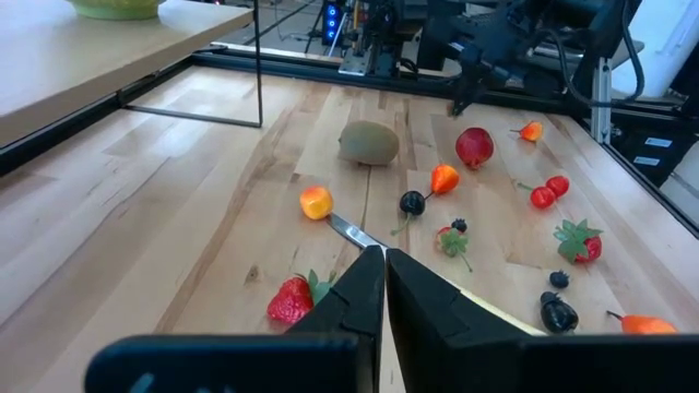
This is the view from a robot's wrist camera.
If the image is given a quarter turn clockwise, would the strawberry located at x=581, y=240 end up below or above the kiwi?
below

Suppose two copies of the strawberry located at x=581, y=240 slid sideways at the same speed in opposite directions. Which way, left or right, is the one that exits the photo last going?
left

